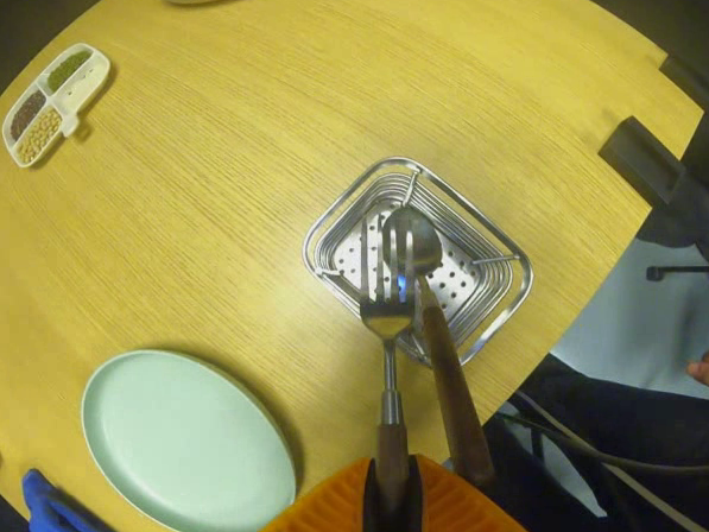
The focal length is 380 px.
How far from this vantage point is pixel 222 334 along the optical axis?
27.7 cm

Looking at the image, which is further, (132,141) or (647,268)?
(647,268)

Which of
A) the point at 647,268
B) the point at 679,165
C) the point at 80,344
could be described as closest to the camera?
the point at 679,165

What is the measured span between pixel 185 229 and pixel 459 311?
0.728 ft

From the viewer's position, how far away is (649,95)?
25.9 centimetres

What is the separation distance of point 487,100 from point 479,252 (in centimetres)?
15.1

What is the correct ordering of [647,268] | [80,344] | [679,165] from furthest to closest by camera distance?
[647,268] → [80,344] → [679,165]

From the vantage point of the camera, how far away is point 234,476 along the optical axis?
25.7 centimetres

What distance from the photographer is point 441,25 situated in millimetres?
288

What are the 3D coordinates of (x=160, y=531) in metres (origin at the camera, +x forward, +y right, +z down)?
(0.263, -0.220, 0.305)

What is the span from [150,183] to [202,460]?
0.269 meters

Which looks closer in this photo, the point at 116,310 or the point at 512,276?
the point at 512,276

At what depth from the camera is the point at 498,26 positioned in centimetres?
28.4

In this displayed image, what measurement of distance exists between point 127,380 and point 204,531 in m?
0.164

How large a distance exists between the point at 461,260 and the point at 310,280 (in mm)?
108

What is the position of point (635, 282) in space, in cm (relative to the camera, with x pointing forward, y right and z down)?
(107.7, 97.8, 3.9)

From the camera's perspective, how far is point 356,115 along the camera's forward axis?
0.285 metres

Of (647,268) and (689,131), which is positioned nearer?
(689,131)

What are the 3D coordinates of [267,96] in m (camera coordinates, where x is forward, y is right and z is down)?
(0.292, -0.078, -0.167)

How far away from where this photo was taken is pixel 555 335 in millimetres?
250

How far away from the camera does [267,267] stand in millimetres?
279

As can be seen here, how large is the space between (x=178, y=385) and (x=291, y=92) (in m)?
0.286

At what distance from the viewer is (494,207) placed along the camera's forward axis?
26.5 cm
